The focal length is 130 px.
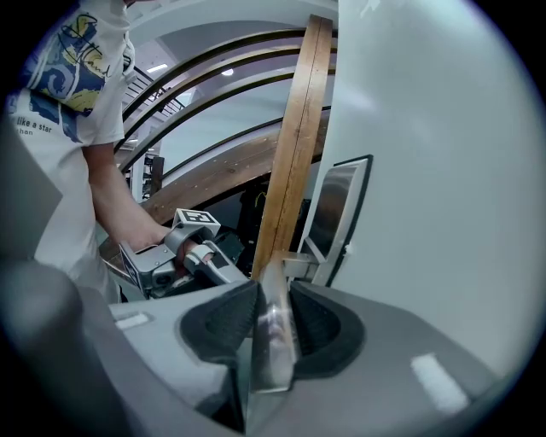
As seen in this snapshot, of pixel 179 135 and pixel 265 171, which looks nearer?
pixel 265 171

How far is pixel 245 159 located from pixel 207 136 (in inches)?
63.39

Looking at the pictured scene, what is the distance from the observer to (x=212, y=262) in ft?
0.466

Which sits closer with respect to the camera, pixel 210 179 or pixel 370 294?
pixel 370 294

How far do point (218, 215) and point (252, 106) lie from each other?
167.4 cm

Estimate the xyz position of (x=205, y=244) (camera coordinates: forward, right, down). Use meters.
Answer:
(0.160, -0.093, 0.037)

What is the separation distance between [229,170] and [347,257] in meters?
0.638

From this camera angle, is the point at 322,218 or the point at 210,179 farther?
the point at 210,179

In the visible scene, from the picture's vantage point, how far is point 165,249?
0.124m

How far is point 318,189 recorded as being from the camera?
196 millimetres

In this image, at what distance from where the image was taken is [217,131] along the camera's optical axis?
1598mm

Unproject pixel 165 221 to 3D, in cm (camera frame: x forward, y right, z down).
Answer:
(64.8, -66.4, 2.5)

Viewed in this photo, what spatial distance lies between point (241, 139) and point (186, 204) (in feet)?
4.799

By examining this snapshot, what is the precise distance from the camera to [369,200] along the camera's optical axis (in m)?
0.088

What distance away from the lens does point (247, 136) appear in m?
1.650

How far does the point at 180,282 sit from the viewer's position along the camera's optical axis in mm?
134

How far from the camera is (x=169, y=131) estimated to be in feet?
1.547
